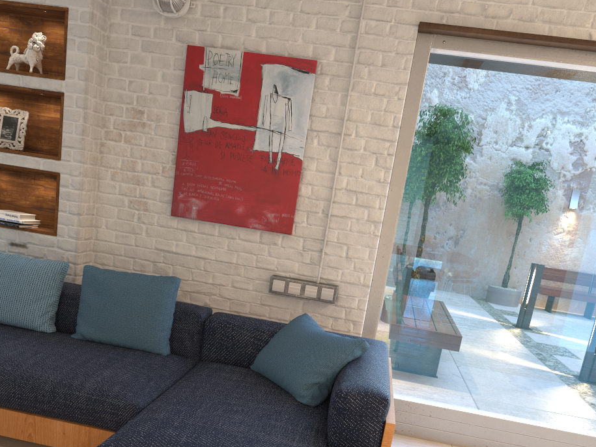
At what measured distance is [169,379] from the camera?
2.67 meters

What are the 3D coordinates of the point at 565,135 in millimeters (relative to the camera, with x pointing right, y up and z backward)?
(1462, 466, -3298)

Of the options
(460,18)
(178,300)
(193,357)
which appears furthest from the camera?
(178,300)

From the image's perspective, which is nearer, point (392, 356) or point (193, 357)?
point (193, 357)

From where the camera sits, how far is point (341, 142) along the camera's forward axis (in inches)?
132

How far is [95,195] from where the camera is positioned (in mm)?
3584

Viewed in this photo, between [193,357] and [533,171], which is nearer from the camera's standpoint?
[193,357]

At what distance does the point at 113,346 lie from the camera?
291cm

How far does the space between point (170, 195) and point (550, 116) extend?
219 centimetres

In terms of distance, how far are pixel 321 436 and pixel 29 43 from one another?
2.79m

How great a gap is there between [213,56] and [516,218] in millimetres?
1938

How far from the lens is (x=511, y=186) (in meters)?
3.34

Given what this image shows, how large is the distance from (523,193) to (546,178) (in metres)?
0.14

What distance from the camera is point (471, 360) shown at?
3.37m

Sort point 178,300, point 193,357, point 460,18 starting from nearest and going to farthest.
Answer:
point 193,357, point 460,18, point 178,300

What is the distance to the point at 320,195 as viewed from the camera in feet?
11.1

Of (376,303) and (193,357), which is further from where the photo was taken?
(376,303)

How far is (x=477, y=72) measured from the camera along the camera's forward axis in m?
3.36

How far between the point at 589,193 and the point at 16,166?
3289mm

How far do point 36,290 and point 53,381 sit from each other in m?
0.80

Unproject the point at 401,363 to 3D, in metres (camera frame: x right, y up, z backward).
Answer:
(0.64, -0.86, -3.43)

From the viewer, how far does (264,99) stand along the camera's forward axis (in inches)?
134

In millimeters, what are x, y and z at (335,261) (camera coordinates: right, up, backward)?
(223, -225, -3383)
